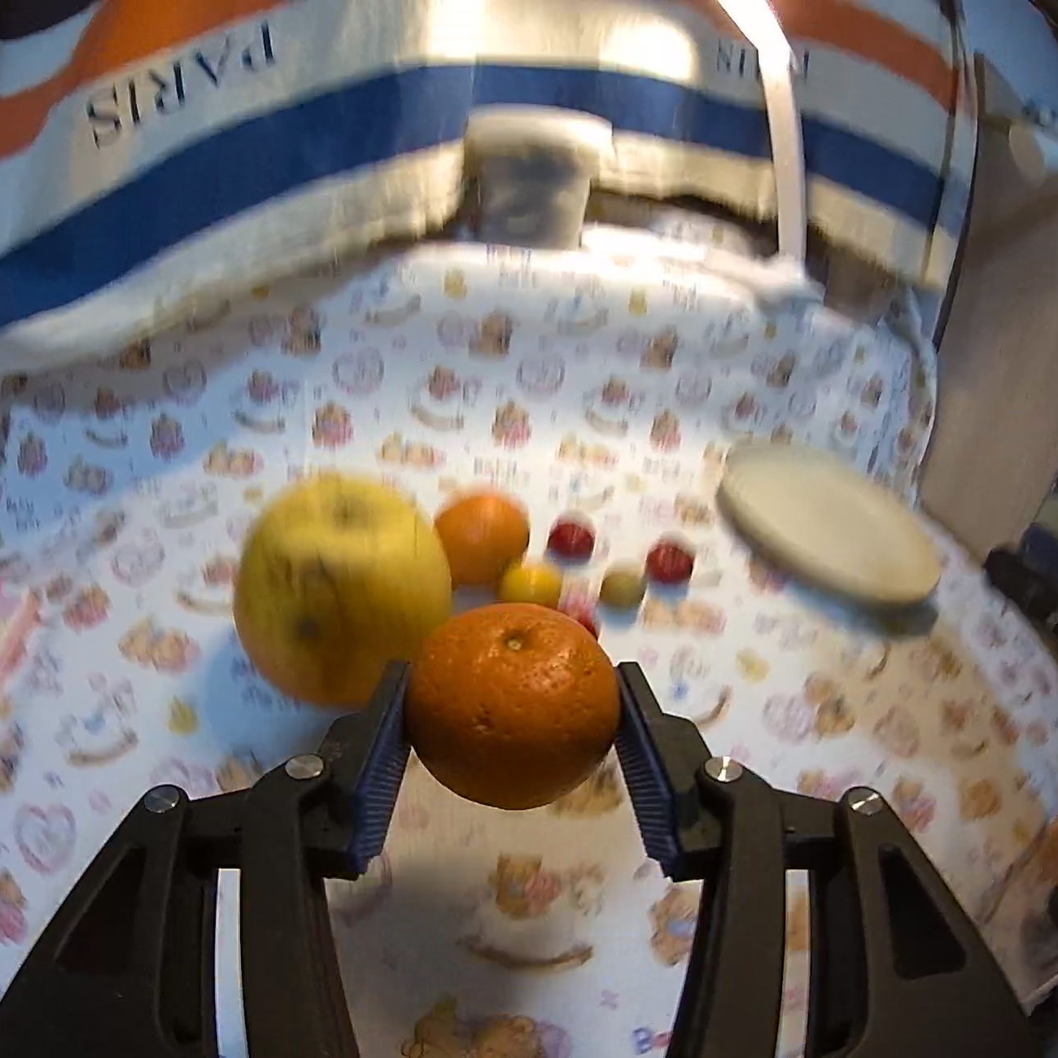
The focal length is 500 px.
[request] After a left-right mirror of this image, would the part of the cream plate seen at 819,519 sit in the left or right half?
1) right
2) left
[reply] 2)
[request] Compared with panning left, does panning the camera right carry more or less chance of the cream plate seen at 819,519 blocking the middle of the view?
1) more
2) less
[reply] 1)
